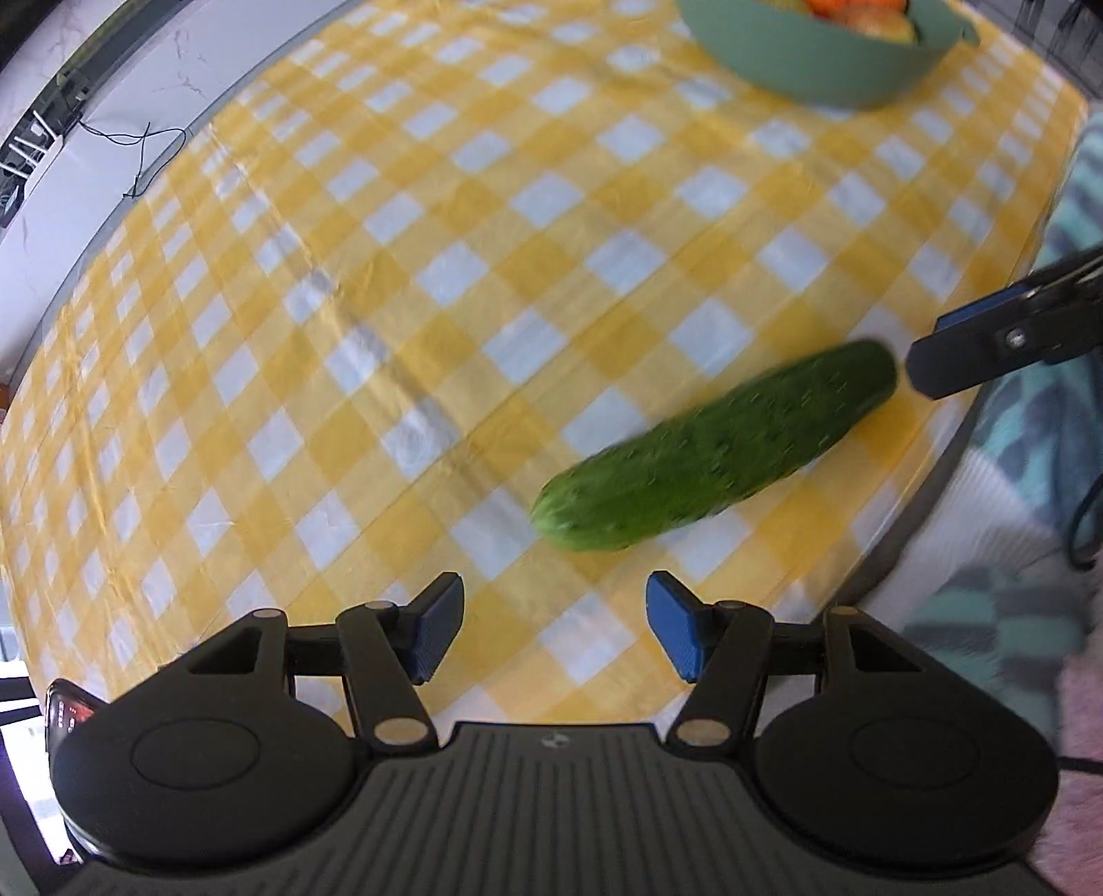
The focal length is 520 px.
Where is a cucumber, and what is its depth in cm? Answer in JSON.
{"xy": [717, 452], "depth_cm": 16.9}
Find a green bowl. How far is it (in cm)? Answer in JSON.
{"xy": [802, 57], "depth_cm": 18.1}
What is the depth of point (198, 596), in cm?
23.0
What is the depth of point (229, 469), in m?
0.240
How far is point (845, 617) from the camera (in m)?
0.087
